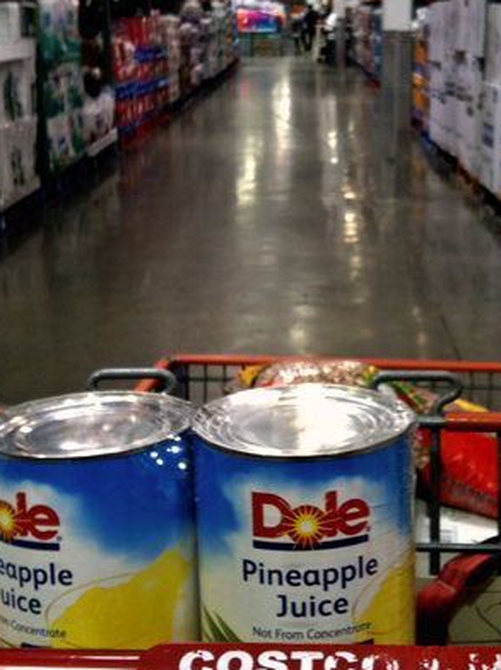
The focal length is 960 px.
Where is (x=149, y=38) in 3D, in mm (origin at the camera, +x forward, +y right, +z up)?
(10689, -1139, 3340)

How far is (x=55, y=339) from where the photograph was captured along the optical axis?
4.06m

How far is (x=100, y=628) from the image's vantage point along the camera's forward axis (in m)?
1.02

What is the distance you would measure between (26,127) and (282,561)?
5.65 m

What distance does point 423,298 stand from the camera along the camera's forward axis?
4.48 metres

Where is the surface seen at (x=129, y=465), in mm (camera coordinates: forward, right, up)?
(987, -121, -131)

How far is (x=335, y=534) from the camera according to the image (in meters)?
0.94

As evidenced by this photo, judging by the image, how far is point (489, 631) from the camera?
4.79 ft

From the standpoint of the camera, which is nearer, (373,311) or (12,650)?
(12,650)

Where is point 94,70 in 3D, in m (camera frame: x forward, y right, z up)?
(8.64, -1.41, 2.39)

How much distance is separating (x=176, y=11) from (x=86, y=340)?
10.9 m

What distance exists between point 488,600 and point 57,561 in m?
0.73

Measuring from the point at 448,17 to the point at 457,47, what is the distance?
549 mm

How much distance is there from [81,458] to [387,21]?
752 centimetres

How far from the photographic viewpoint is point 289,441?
3.48ft

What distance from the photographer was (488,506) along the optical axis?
207 centimetres

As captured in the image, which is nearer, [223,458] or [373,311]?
[223,458]

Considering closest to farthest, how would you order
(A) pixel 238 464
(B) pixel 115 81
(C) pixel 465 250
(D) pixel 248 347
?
(A) pixel 238 464 → (D) pixel 248 347 → (C) pixel 465 250 → (B) pixel 115 81

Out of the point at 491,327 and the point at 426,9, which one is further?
the point at 426,9

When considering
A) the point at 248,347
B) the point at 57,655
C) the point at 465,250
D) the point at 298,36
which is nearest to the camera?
the point at 57,655

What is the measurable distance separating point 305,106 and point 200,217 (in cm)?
795

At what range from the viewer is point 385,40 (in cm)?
784

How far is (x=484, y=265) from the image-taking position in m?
5.04
